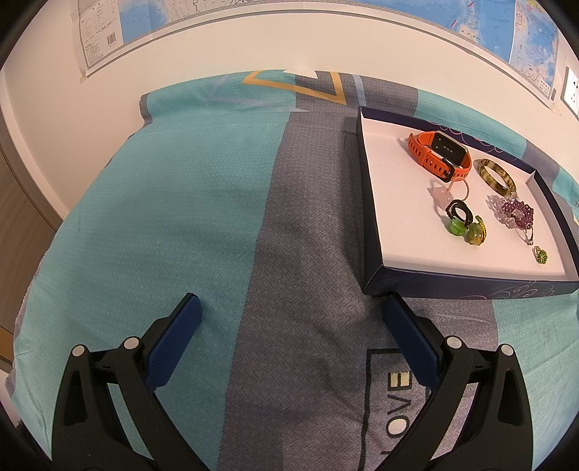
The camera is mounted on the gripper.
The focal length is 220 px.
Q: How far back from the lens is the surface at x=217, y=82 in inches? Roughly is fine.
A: 10 inches
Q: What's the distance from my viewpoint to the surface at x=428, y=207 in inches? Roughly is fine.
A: 6 inches
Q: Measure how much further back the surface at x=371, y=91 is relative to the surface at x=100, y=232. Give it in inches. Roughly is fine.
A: 4 inches
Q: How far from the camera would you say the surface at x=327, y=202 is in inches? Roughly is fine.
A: 6 inches
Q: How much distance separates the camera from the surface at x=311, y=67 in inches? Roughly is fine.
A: 9 inches
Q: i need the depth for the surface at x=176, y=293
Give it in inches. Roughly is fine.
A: 4 inches
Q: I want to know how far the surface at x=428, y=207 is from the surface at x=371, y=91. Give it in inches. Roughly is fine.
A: 7 inches
